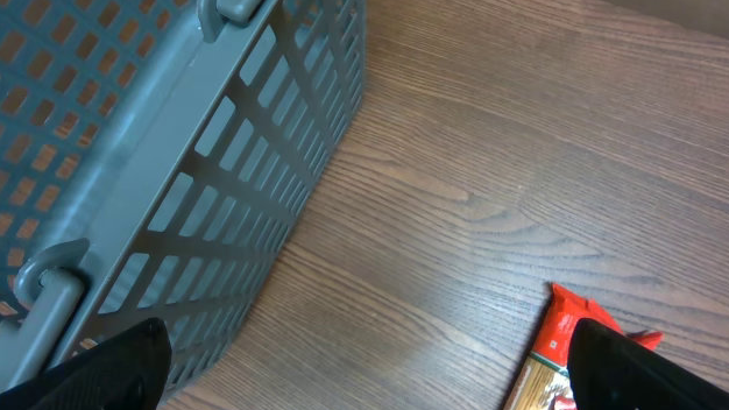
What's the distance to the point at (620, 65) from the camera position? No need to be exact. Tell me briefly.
Its depth is about 386 millimeters.
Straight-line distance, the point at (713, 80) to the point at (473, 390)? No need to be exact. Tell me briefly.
About 384 millimeters.
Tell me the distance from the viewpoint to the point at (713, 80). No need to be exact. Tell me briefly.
About 372 millimeters.
